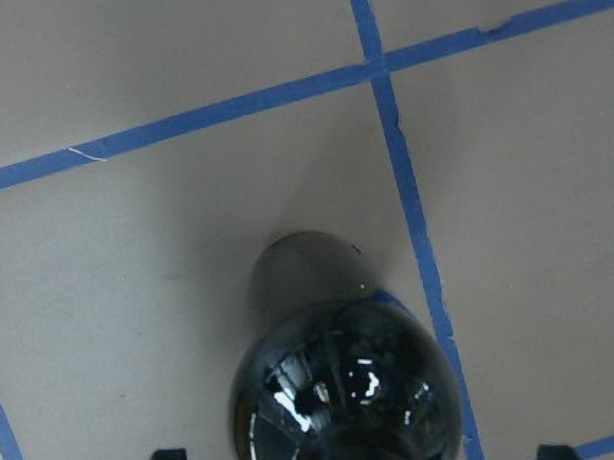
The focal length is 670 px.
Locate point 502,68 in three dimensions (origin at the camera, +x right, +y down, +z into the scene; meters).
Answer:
(0.100, -0.082, 0.340)

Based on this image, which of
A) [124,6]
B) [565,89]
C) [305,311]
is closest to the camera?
[305,311]

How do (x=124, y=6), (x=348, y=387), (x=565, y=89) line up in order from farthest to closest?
(x=565, y=89) → (x=124, y=6) → (x=348, y=387)

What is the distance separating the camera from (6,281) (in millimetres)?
342

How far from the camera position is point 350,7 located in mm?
330

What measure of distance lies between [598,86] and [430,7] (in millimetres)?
97

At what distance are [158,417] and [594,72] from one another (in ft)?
0.96

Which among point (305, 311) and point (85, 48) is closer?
point (305, 311)

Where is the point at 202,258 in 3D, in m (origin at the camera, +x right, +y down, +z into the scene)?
(-0.055, 0.015, 0.347)

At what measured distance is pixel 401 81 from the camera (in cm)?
33.8

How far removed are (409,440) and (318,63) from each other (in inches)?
8.31

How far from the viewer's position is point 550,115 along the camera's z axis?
1.136 feet

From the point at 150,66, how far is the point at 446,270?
0.608 ft

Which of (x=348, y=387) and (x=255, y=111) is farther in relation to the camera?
(x=255, y=111)

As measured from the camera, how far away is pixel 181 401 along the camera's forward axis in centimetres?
36.0

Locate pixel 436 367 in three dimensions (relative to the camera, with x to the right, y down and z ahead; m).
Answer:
(0.039, 0.041, 0.200)

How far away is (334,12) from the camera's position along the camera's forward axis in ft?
1.08

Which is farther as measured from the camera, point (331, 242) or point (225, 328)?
point (225, 328)

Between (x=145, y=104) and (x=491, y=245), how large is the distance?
0.634 ft

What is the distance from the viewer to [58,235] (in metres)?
0.34

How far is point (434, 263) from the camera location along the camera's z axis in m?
0.36

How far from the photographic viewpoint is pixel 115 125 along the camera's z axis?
1.091 ft

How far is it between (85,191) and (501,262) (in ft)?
0.72
